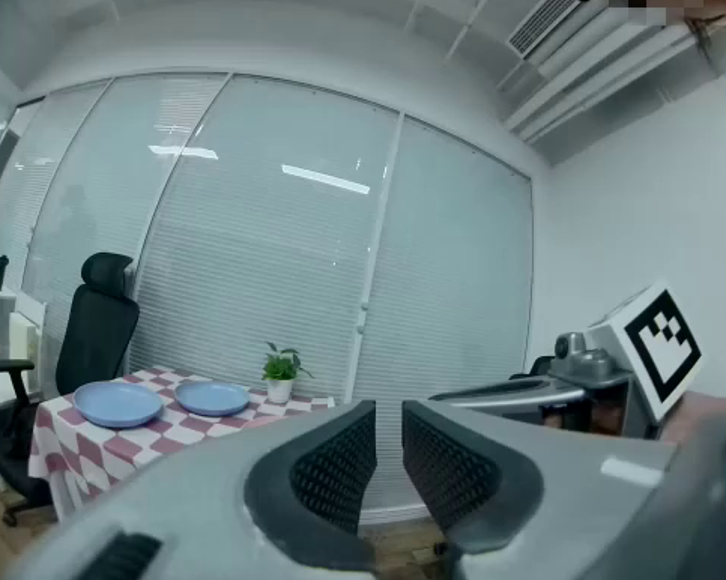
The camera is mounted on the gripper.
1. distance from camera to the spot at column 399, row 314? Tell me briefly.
The spot at column 399, row 314 appears at a camera distance of 42.4 in.
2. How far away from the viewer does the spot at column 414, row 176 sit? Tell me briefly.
The distance from the camera to the spot at column 414, row 176 is 46.4 in.
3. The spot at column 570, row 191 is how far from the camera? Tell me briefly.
The spot at column 570, row 191 appears at a camera distance of 47.0 in.
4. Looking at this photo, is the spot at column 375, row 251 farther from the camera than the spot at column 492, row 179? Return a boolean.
false
